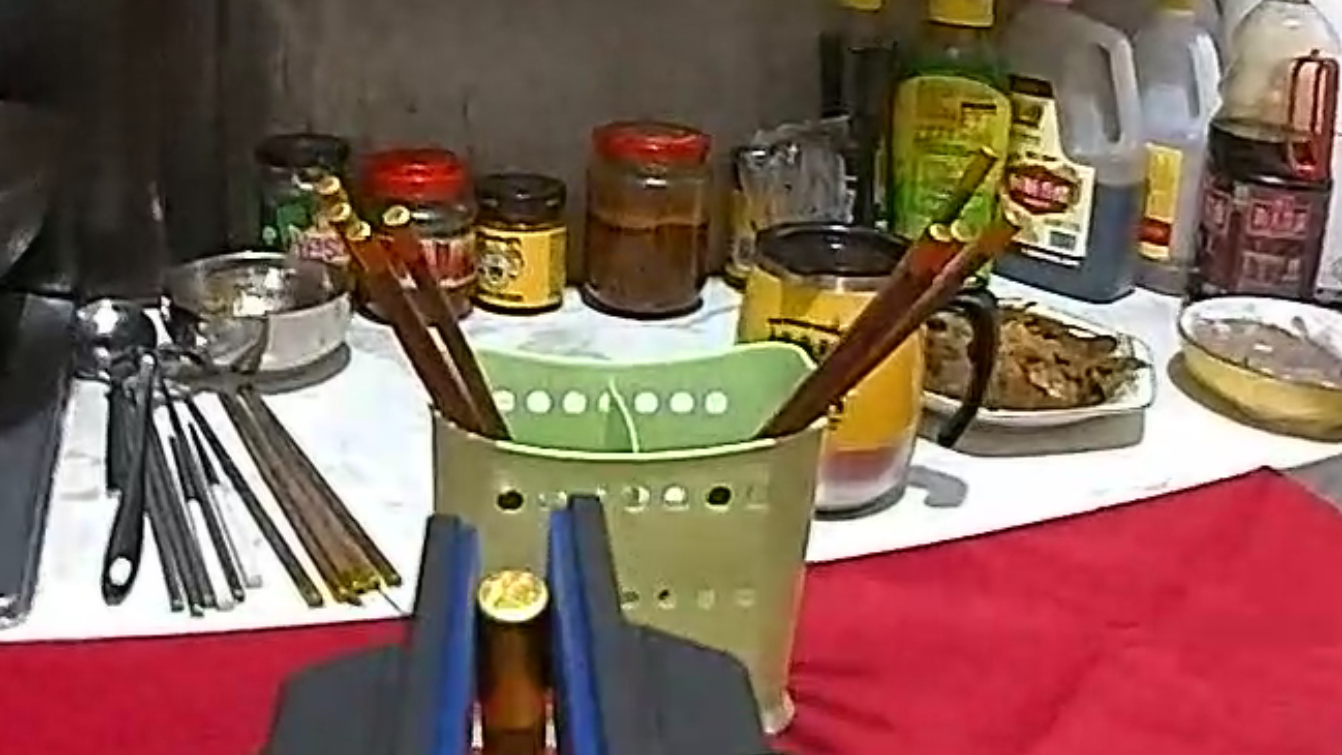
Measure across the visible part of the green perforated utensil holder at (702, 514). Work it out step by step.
Real size ≈ 13.2 cm
Opposite edges: (434, 491), (807, 540)
Size in pixels = √((807 − 434)² + (540 − 491)²) = 376 px
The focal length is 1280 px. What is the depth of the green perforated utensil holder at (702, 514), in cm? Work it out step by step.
Distance from the camera = focal length × real size / size in pixels = 1280 × 13.2 / 376 = 44.9 cm
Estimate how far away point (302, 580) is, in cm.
56.0
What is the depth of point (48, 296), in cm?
87.0
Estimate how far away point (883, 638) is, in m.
0.516
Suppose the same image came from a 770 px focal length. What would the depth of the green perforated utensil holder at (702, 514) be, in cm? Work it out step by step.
Distance from the camera = focal length × real size / size in pixels = 770 × 13.2 / 376 = 27.0 cm
